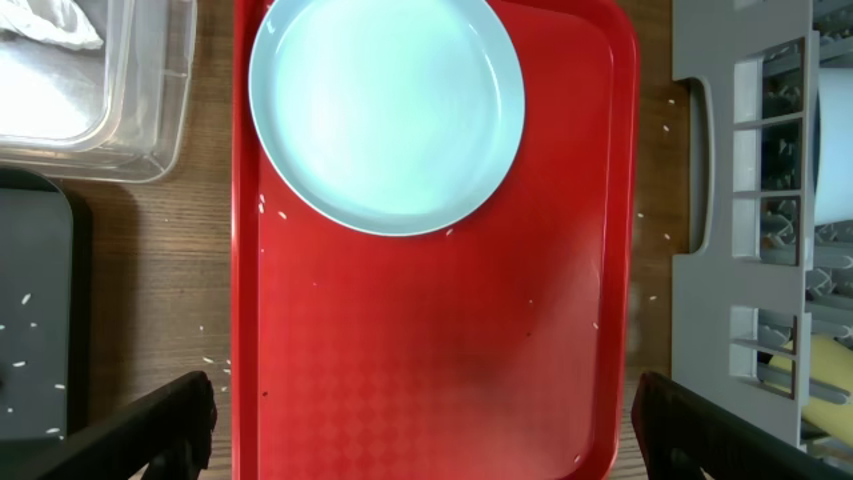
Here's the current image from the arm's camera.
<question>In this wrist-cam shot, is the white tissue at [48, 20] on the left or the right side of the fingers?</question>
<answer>Aligning the TCP with the white tissue at [48, 20] requires a shift to the left.</answer>
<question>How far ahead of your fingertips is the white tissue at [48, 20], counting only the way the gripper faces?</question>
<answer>For the fingertips to be even with the white tissue at [48, 20], the arm must advance 18.4 cm.</answer>
